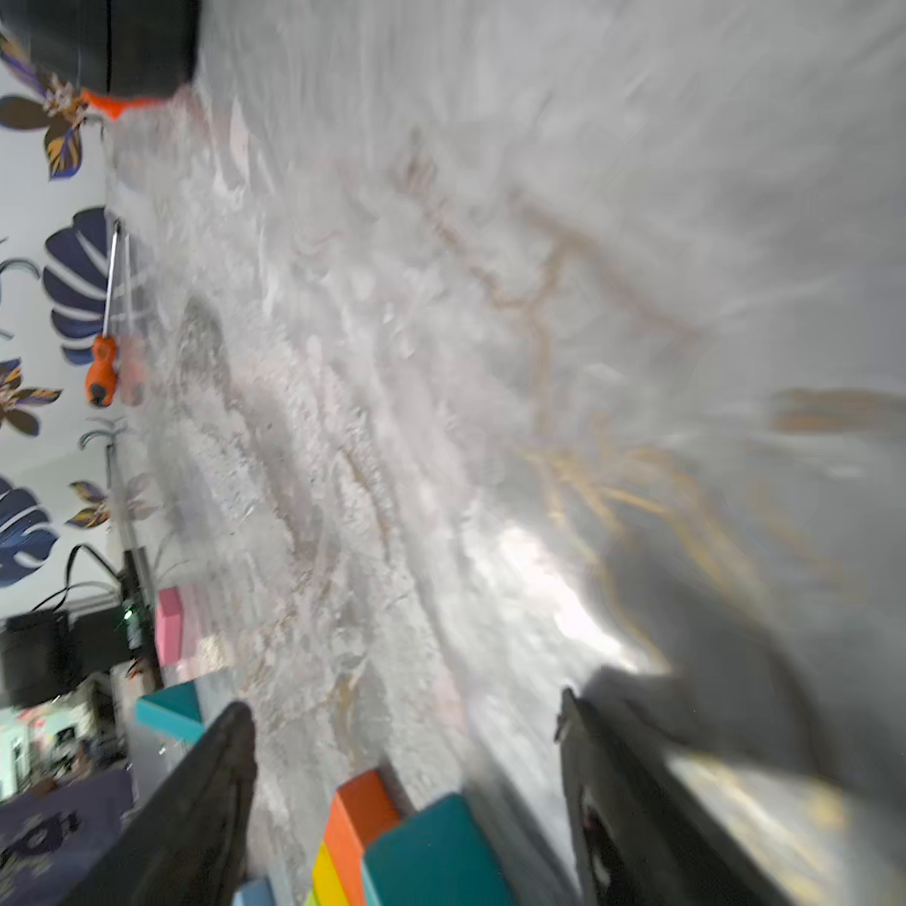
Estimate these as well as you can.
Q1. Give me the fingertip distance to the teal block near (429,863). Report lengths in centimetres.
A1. about 4 cm

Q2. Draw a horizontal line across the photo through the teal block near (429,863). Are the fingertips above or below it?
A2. above

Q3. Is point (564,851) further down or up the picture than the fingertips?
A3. down

